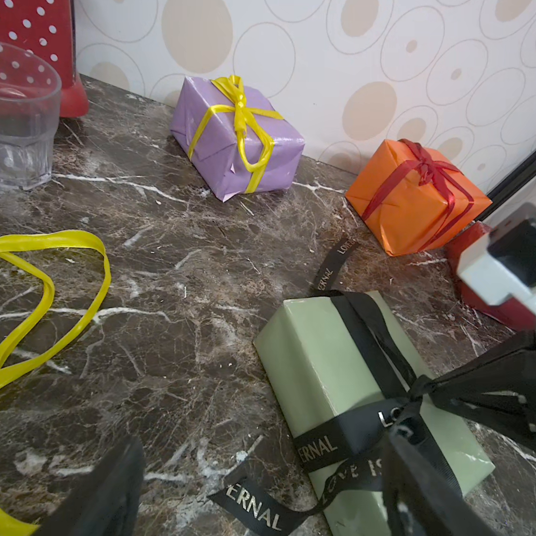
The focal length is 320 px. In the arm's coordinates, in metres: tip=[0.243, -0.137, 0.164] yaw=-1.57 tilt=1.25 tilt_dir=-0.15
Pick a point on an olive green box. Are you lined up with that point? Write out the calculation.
Olive green box: at (320, 365)
Going straight down, the gripper lands at: (154, 525)
Offset right in the picture: about 0.094 m
Offset up in the picture: about 0.091 m
Picture right, in the arm's axes = (cos(yaw), sin(yaw)) = (cos(-1.57), sin(-1.57)) = (0.001, -1.000)
Picture up, in the arm's axes = (-sin(yaw), cos(yaw)) = (1.000, 0.001)
Move = offset right * picture right + offset up * picture up = 0.094 * (0.001, -1.000) + 0.091 * (1.000, 0.001) = (0.091, -0.094) m
Target = tip + move = (0.243, -0.137) + (0.091, -0.094) = (0.334, -0.231) m
Length of the move = sqrt(0.091^2 + (-0.094)^2) = 0.131 m
Lined up (within 0.02 m)? 0.131 >= 0.02, so no
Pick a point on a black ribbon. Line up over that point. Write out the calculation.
Black ribbon: at (364, 335)
Going straight down, the gripper lands at: (154, 525)
Offset right in the picture: about 0.143 m
Offset up in the picture: about 0.127 m
Picture right, in the arm's axes = (cos(yaw), sin(yaw)) = (cos(-1.57), sin(-1.57)) = (0.001, -1.000)
Picture up, in the arm's axes = (-sin(yaw), cos(yaw)) = (1.000, 0.001)
Move = offset right * picture right + offset up * picture up = 0.143 * (0.001, -1.000) + 0.127 * (1.000, 0.001) = (0.127, -0.143) m
Target = tip + move = (0.243, -0.137) + (0.127, -0.143) = (0.370, -0.280) m
Length of the move = sqrt(0.127^2 + (-0.143)^2) = 0.191 m
Lined up to begin with (within 0.02 m)? 0.191 >= 0.02, so no
